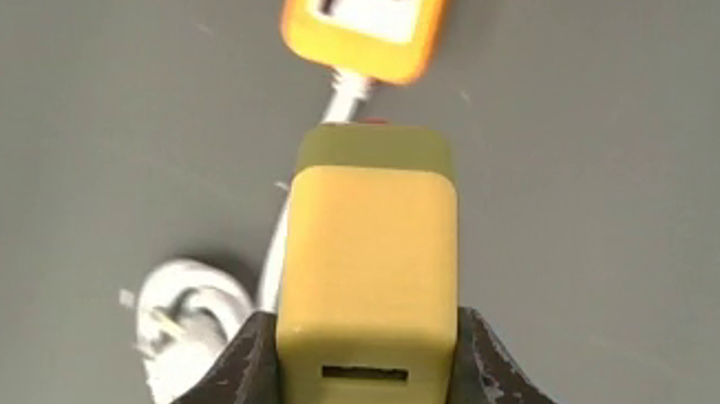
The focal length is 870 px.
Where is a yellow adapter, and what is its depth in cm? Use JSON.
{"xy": [365, 323], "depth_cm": 12.4}
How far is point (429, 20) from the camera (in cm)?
28.1
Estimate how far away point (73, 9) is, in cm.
33.0
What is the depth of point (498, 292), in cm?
34.3
